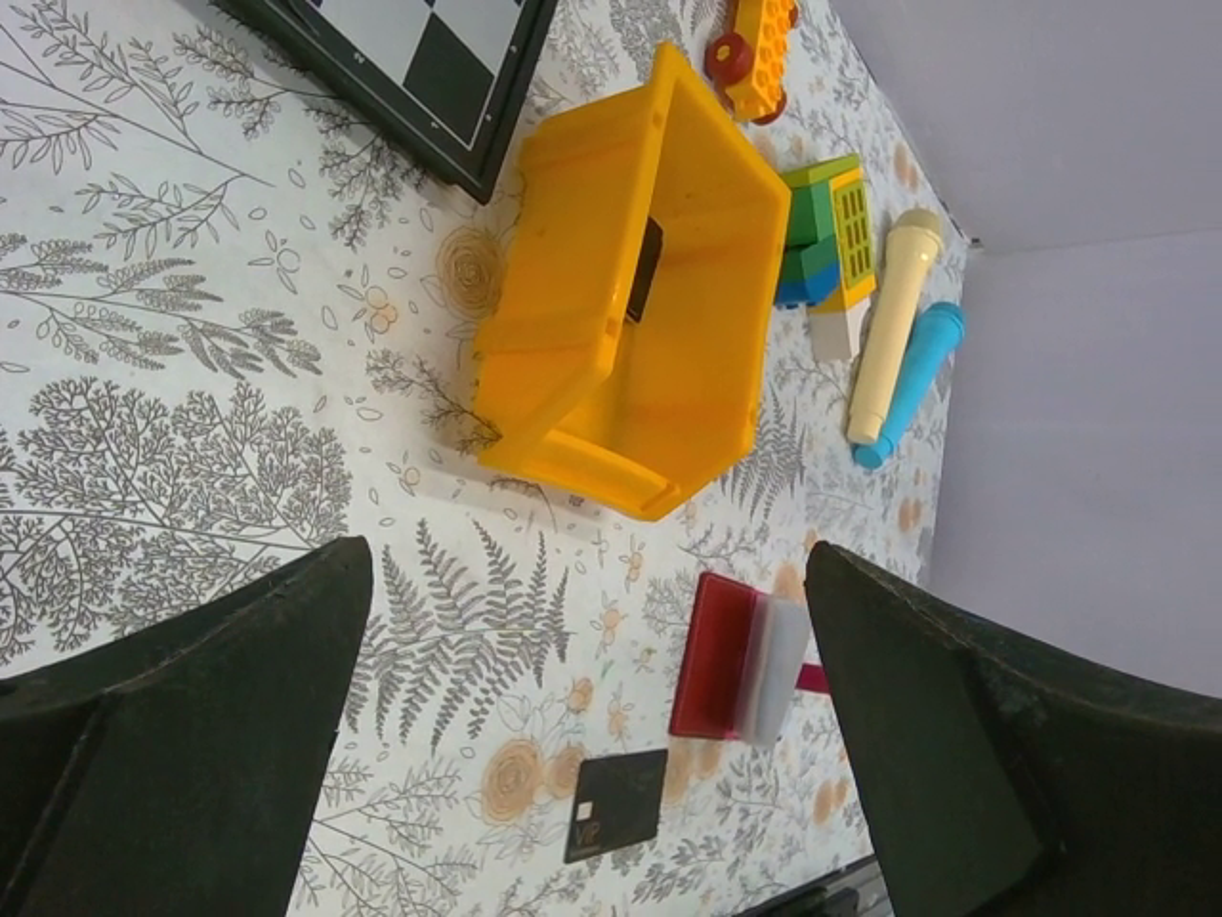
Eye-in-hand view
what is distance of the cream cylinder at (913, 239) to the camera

Somewhere near 67.6 cm.

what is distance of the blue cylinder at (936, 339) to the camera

Somewhere near 73.5 cm.

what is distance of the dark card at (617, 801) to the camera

Somewhere near 42.4 cm.

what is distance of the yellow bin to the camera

Somewhere near 40.2 cm.

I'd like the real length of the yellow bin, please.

Looks like 19.3 cm.

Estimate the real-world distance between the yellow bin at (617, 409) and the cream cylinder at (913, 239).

I'd say 42.7 cm.

